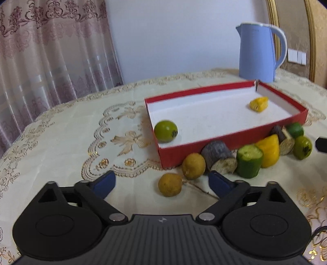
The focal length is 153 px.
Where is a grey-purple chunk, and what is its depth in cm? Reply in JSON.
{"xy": [219, 160], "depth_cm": 16.0}
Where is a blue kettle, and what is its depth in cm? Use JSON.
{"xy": [257, 52], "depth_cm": 40.8}
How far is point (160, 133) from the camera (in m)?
0.233
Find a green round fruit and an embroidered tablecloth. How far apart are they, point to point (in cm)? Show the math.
Green round fruit: pixel (166, 131), depth ≈ 23.1 cm
Embroidered tablecloth: pixel (71, 142), depth ≈ 29.3 cm
Difference in the image plane ≈ 20.6 cm
Depth difference = 29.3 − 23.1 = 6.2 cm
Total distance = √(difference in the image plane² + depth difference²) = √(20.6² + 6.2²) = 21.5 cm
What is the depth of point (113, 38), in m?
1.085
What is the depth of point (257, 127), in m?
0.187
